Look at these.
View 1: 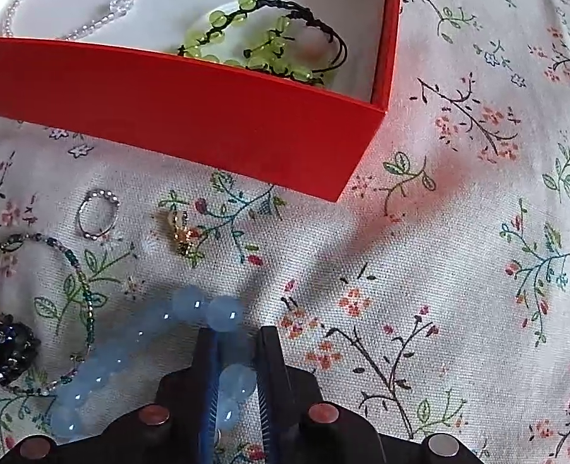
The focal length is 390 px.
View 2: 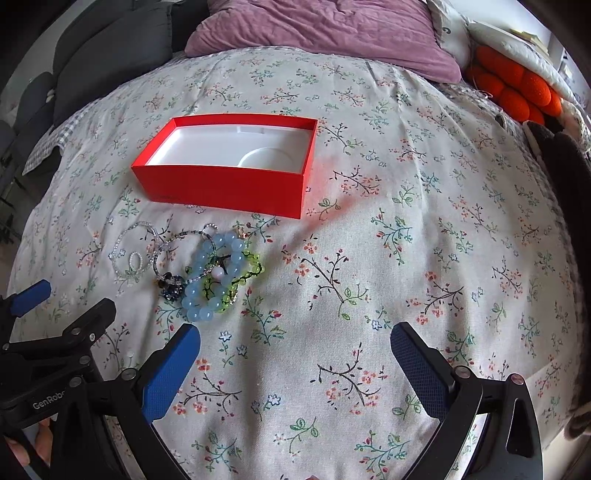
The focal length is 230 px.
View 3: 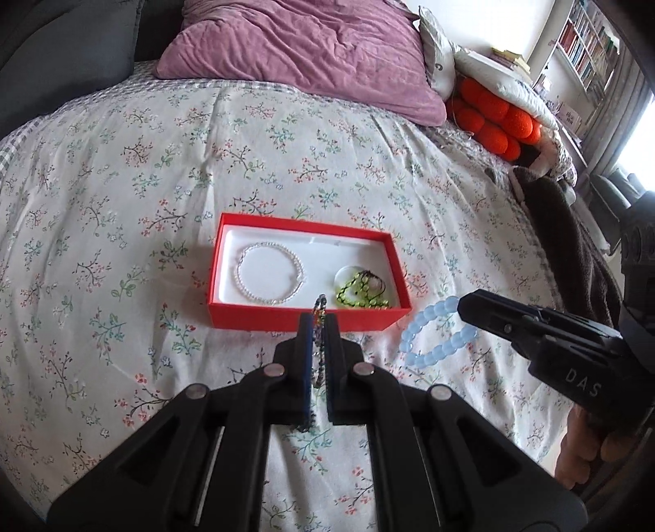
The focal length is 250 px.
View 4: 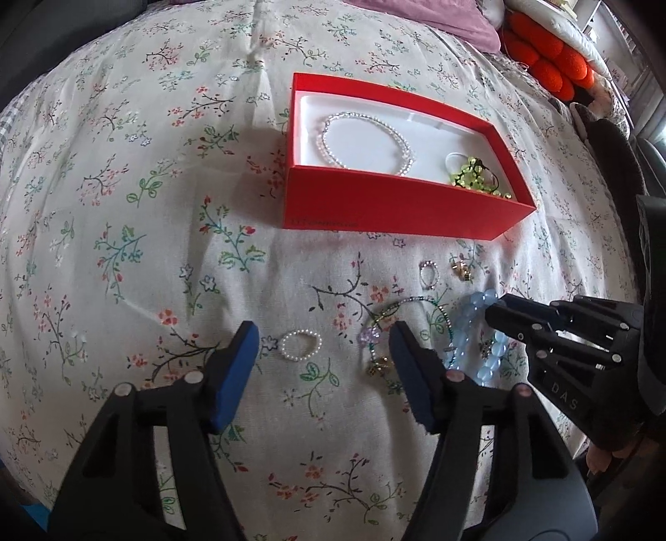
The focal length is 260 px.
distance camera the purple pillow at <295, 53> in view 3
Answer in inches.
Approx. 17.9 in.

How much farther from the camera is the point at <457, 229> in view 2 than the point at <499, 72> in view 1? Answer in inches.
1.4 in.

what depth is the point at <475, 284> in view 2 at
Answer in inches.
Approx. 6.9 in.

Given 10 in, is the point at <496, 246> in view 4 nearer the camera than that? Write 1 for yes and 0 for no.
1

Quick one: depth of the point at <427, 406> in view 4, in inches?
Approx. 2.6 in.

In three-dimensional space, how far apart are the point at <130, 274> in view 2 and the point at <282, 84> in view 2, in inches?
Approx. 14.4 in.

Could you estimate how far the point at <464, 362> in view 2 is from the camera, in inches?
Approx. 5.6 in.

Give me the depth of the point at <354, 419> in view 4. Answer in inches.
Approx. 4.9 in.

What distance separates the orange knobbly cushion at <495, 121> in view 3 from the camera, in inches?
Approx. 24.7 in.

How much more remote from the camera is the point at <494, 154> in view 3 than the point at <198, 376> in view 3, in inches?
Approx. 20.6 in.

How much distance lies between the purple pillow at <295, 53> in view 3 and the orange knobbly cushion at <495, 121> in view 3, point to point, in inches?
Approx. 27.9 in.

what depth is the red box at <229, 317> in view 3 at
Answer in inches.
Approx. 7.6 in.

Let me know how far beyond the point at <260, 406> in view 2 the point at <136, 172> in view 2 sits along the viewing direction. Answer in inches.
Approx. 1.7 in.

